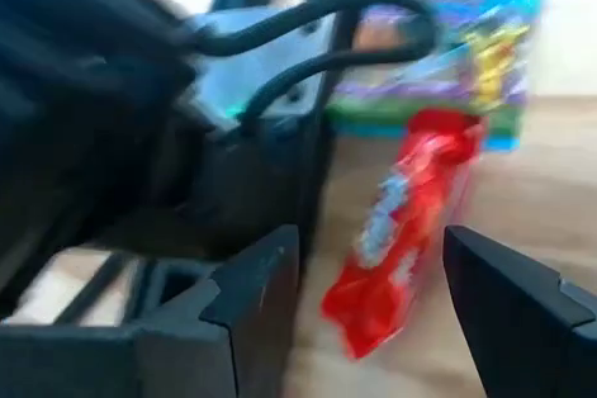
1. How far is the red candy at (401, 227) laterally from where the fingertips are, in cm?
1.0 cm right
